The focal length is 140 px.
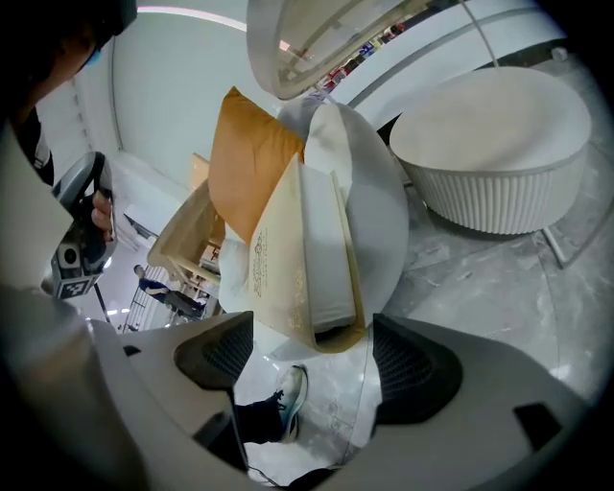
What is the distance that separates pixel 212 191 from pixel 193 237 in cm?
102.8

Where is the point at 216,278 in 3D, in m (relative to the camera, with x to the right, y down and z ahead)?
(-0.559, 0.199, 0.795)

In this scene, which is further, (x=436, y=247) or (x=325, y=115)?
(x=436, y=247)

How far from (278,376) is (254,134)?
2.694 feet

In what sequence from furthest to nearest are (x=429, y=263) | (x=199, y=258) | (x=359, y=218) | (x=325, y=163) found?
1. (x=199, y=258)
2. (x=429, y=263)
3. (x=325, y=163)
4. (x=359, y=218)

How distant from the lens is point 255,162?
31.9 centimetres

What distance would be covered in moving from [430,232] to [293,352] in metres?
0.417

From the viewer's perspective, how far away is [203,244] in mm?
1693

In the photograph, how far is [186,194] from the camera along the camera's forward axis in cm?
148.9

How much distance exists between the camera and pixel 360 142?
0.178 m

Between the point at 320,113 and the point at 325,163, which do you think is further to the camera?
the point at 320,113

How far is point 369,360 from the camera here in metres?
0.282

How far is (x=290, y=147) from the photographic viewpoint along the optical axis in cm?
27.3

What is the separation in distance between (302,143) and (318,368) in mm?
623

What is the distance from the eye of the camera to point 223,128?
0.314 metres

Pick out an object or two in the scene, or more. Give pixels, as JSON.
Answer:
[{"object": "white ribbed round stool", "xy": [499, 143]}]

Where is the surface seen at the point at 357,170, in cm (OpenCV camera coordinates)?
(6.6, -10.1, 17.2)

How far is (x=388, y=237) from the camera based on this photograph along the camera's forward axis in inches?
7.45
